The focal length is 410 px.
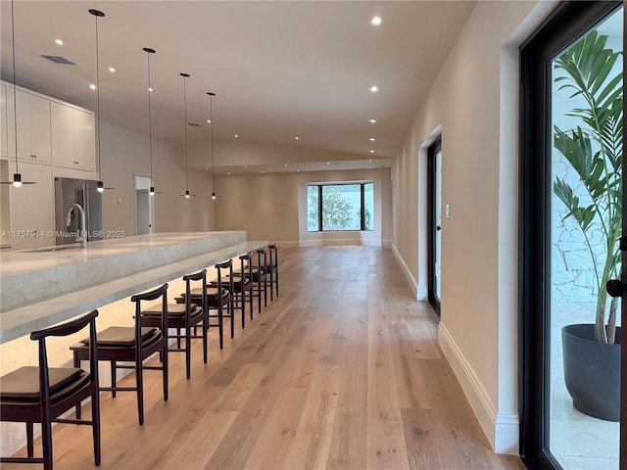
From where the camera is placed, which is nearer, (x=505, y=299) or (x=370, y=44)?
(x=505, y=299)

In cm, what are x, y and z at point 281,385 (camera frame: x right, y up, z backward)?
(-24, -112, -304)

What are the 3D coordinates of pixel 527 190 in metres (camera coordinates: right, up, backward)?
(1.09, 0.23, -2.08)

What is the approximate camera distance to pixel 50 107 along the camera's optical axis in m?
5.72

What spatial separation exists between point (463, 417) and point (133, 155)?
8.84 m

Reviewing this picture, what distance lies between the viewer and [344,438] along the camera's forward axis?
2.31m

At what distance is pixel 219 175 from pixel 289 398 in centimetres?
1214

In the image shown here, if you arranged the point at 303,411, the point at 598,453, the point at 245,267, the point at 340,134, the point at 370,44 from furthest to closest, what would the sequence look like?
the point at 340,134
the point at 245,267
the point at 370,44
the point at 303,411
the point at 598,453

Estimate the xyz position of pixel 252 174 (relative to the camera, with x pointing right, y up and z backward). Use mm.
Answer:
(-2112, 2078, -14062)

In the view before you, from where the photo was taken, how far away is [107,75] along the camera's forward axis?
5359 millimetres

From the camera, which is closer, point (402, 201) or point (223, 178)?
point (402, 201)

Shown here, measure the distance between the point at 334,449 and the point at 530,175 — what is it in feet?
5.79

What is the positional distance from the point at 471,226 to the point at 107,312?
2.75m

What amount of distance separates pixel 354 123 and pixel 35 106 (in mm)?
4745

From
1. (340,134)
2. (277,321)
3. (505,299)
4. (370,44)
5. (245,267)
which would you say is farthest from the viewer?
(340,134)

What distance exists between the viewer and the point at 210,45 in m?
3.90

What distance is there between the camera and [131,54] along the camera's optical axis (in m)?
4.40

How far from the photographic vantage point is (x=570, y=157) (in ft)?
5.87

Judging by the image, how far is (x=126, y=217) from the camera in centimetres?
880

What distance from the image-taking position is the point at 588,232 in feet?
5.55

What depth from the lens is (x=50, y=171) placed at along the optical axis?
19.0 ft

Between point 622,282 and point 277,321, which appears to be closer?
point 622,282

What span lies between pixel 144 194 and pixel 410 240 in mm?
6917
